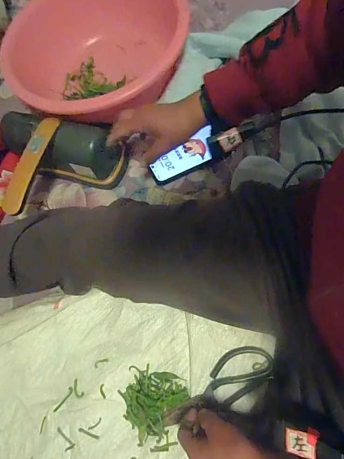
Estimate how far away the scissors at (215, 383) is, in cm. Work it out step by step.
Edge pixels: (249, 345), (169, 426)
Physical size across the view ≈ 16.7 cm
Size in pixels = √((249 − 169)² + (426 − 345)²) = 114 px
Focal length ≈ 280 px
Distance from the camera = focal length × physical size ÷ size in pixels = 280 × 16.7 ÷ 114 = 41.0 cm
